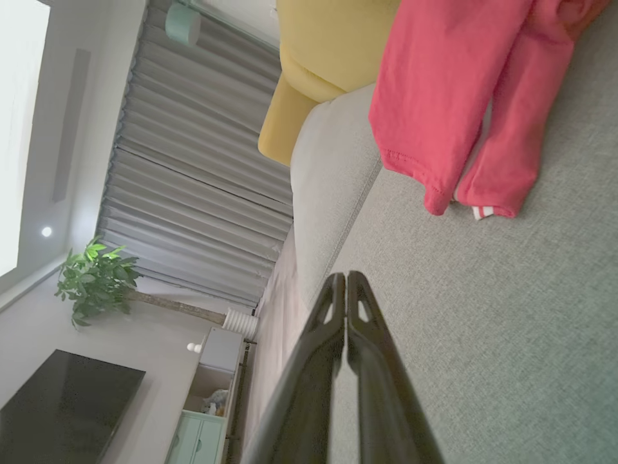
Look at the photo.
The plant at (x=95, y=281) has a depth from the camera of 3.1 metres.
The distance from the camera to the surface at (x=157, y=419) comes out to 2.4 metres.
From the surface at (x=418, y=284) to the plant at (x=95, y=281) it is 3.6 metres.
The depth offset of the surface at (x=170, y=289) relative to the red garment at (x=452, y=97) is 3.9 metres.
As the crow flies, the dark screen at (x=52, y=406) to the red garment at (x=452, y=97) is 3.0 metres.
